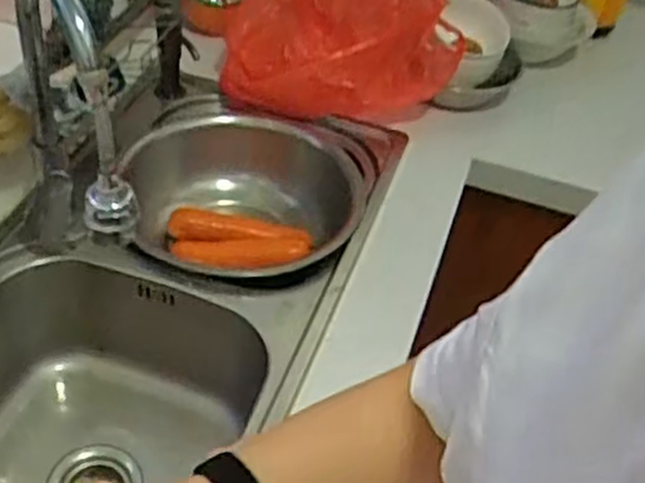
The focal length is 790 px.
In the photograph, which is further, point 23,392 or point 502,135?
point 502,135

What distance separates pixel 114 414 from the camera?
37.39 inches

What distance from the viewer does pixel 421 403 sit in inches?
16.64

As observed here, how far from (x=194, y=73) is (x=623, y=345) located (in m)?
0.894

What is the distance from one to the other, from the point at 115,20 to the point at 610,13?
814 millimetres

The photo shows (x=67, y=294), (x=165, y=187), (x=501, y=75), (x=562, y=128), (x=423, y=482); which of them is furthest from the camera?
(x=562, y=128)

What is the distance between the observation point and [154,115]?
1069 millimetres

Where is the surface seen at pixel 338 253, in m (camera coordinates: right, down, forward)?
(0.018, 0.014, 0.916)

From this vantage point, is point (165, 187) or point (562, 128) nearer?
point (165, 187)

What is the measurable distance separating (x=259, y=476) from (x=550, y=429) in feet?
0.550

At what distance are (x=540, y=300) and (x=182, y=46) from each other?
807 mm

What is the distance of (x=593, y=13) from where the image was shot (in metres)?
1.329

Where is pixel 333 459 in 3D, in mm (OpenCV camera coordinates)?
(6, 119, 426)

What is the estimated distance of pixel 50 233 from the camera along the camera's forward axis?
2.851ft

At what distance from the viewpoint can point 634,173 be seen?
0.312 meters

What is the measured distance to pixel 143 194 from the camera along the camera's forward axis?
101.4 cm

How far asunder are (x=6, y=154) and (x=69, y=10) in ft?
0.855

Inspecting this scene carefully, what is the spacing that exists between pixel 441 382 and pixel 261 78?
29.31 inches

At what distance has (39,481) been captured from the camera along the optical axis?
89.2 cm

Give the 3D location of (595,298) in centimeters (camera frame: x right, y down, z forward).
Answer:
(10.5, 2.2, 31.6)

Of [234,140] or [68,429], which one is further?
[234,140]

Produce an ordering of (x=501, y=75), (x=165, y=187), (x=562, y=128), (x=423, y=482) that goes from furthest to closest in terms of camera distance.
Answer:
(x=562, y=128) > (x=501, y=75) > (x=165, y=187) > (x=423, y=482)

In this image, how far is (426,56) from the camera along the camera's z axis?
1132 millimetres
